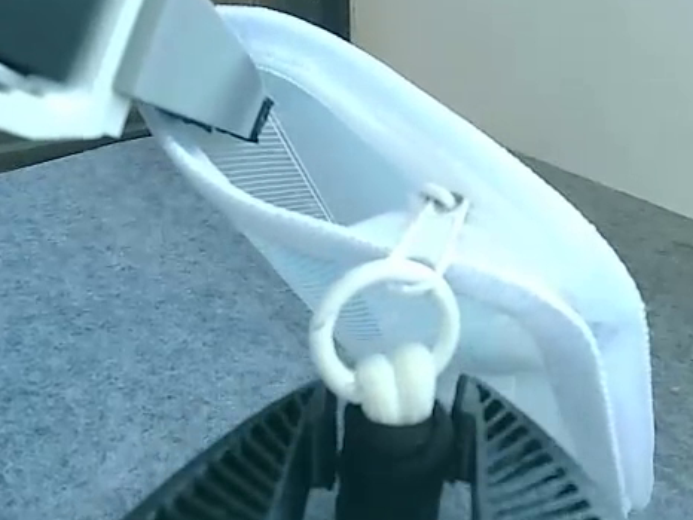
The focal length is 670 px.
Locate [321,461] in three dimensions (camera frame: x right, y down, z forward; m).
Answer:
(-0.004, 0.036, 0.120)

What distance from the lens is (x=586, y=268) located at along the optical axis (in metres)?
0.115

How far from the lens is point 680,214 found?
46.2 cm

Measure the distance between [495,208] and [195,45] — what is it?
0.065 m

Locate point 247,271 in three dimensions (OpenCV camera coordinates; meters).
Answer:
(-0.059, 0.007, 0.403)

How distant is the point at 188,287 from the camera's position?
390 millimetres

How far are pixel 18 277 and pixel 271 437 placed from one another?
343 millimetres

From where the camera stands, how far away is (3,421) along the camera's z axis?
30.7 centimetres

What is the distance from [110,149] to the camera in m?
0.562

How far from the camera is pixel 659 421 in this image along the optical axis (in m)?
0.294

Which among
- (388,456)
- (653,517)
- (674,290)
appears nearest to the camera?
(388,456)

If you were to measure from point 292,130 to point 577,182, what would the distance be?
397mm

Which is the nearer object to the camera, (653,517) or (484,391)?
(484,391)

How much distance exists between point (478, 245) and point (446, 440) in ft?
0.116

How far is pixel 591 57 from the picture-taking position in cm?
50.7

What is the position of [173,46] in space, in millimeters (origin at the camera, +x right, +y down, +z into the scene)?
(-31, -39, 125)

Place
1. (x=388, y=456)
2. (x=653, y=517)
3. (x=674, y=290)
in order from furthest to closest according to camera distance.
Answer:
(x=674, y=290)
(x=653, y=517)
(x=388, y=456)

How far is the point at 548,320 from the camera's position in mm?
115

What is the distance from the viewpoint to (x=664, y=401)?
0.998 feet

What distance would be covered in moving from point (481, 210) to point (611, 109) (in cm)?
43.3

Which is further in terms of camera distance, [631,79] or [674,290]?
[631,79]

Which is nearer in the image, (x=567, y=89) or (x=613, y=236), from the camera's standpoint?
(x=613, y=236)

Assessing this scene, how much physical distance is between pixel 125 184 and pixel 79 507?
0.287 meters
